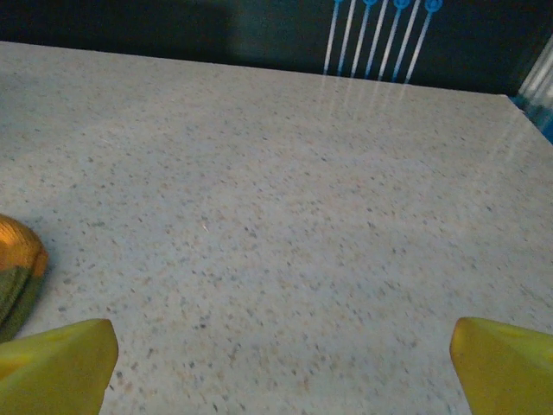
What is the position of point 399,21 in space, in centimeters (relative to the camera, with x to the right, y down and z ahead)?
(14.6, -22.7, 40.1)

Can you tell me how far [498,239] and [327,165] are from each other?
13.9 cm

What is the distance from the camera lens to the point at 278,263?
208mm

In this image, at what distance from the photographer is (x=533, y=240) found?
0.24 metres

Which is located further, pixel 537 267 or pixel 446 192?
pixel 446 192

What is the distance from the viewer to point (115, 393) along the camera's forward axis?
14.9 centimetres

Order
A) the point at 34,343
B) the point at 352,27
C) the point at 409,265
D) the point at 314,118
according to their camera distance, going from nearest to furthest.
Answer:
the point at 34,343 < the point at 409,265 < the point at 314,118 < the point at 352,27

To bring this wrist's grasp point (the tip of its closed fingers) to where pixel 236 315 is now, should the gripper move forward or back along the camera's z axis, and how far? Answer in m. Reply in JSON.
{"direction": "forward", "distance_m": 0.089}

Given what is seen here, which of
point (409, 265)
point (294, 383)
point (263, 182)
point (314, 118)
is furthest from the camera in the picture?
point (314, 118)

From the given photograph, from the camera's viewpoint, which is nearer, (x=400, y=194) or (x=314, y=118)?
(x=400, y=194)

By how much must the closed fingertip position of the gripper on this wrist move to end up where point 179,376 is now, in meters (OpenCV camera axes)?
(-0.047, 0.043, 0.064)

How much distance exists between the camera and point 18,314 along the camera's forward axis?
16.3 cm

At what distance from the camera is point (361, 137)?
1.064 feet

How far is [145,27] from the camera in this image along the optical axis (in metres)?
0.42

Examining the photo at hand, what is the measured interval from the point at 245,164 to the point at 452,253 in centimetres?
16.7

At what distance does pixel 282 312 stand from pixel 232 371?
4.0cm

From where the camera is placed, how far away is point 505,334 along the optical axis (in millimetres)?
78

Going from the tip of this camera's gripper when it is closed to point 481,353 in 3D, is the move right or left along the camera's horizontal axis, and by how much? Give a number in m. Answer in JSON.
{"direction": "right", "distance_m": 0.048}

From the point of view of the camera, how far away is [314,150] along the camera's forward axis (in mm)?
301

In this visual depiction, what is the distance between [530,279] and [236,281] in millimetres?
188

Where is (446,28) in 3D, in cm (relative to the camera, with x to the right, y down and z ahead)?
(20.3, -22.0, 40.3)

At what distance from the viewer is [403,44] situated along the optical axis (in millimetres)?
418

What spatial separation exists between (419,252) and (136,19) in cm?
42.4

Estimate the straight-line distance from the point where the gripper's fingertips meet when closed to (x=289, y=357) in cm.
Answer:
8.4

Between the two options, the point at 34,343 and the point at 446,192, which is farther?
the point at 446,192

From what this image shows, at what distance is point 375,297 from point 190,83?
12.01 inches

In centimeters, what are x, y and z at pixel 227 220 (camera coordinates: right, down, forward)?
(-3.4, 0.6, 23.2)
